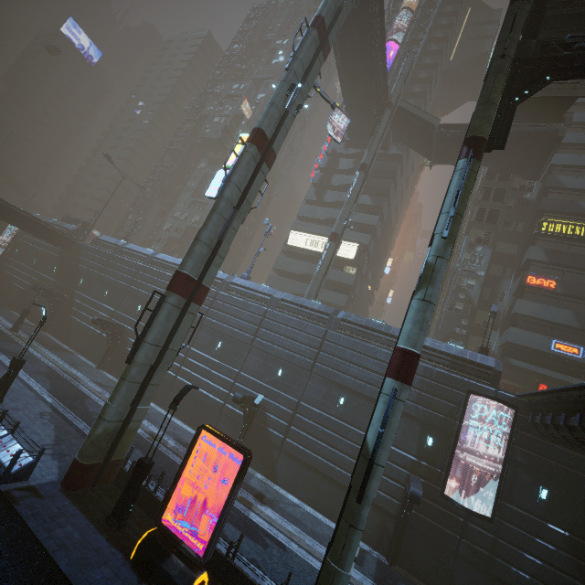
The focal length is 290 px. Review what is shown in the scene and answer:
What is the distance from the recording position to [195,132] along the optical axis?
63781 mm

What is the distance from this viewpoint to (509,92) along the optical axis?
1290 cm

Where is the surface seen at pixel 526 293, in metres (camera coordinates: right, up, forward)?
(23.17, -0.14, 28.91)

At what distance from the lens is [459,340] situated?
30.2 m

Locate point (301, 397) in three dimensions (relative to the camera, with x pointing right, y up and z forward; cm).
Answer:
(68, -824, 2302)

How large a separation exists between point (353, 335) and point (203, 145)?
56.4 meters

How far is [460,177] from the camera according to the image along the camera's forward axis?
36.8 feet

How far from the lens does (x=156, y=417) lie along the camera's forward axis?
950 inches

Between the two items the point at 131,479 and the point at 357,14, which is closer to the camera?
the point at 131,479

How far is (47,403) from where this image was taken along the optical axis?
60.8 ft

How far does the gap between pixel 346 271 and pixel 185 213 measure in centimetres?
3559

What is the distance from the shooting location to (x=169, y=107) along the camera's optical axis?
77062mm

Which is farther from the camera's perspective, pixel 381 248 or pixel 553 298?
pixel 381 248

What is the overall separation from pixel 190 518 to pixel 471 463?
16.4m

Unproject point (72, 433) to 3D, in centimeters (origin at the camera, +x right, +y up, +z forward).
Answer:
(-1233, -792, 1641)

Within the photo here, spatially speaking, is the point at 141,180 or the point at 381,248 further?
the point at 141,180

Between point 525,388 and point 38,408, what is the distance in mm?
39365

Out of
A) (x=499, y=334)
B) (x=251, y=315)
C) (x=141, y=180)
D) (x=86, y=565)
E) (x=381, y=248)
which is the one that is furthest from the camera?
(x=141, y=180)

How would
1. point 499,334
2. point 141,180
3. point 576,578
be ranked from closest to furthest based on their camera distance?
point 576,578 → point 499,334 → point 141,180

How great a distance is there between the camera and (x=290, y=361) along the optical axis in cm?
2408

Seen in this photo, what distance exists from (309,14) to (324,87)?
1460 centimetres

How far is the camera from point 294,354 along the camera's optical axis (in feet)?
79.5

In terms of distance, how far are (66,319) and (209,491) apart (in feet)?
100
